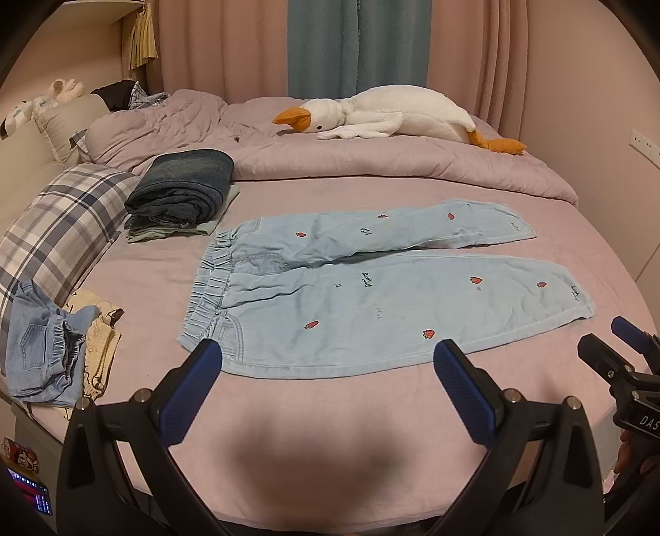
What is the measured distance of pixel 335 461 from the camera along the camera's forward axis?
0.643ft

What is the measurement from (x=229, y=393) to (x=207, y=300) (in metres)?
0.154

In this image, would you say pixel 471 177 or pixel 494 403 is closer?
pixel 494 403

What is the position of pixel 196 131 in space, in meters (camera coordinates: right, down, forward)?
(-0.529, -0.537, 0.777)

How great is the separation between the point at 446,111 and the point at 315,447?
103.0 cm

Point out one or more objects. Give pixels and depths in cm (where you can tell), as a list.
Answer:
- bed sheet (330, 412): 23.7 cm
- plush goose (395, 116): 72.6 cm
- pillow (57, 235)

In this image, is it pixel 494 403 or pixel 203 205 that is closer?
pixel 494 403

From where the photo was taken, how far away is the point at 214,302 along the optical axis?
344 mm

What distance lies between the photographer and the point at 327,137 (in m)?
0.707

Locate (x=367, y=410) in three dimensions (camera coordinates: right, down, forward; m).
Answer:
(0.040, 0.155, 0.238)

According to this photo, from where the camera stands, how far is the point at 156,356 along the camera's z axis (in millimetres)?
273

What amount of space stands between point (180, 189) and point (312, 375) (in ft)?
1.422

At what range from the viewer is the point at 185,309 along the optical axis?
1.106 feet

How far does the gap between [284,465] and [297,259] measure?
304 mm

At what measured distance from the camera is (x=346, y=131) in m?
0.711

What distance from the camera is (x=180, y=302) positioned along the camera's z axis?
0.346m

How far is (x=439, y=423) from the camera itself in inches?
8.58

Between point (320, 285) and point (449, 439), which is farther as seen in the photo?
point (320, 285)
